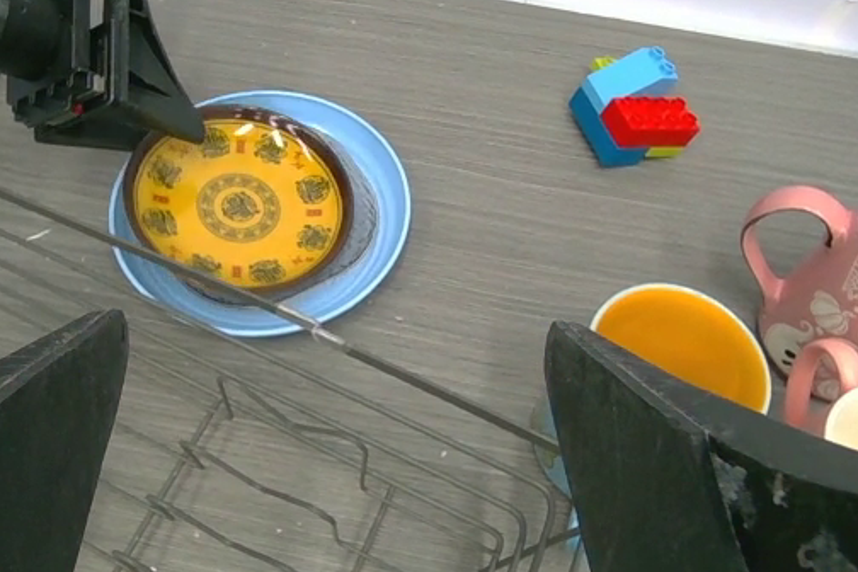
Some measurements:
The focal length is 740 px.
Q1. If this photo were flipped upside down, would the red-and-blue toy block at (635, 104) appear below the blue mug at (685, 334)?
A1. yes

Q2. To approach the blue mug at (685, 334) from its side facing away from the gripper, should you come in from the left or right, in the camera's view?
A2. right

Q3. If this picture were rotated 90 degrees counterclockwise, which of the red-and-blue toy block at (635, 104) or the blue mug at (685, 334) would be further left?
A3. the red-and-blue toy block

